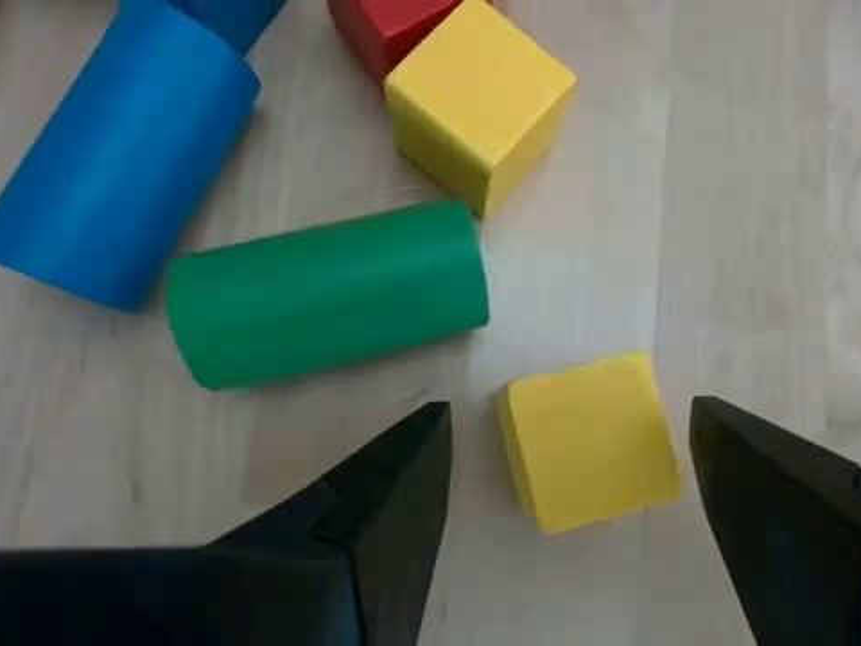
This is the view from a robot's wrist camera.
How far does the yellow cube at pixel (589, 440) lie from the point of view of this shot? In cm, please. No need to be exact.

around 11 cm

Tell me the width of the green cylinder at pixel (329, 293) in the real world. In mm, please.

around 29 mm

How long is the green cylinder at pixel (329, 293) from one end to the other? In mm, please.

around 60 mm

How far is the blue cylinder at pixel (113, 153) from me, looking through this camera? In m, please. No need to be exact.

around 0.11 m

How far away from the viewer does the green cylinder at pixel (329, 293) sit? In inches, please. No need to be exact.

around 4 in

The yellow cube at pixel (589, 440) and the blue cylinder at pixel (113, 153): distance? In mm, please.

around 109 mm

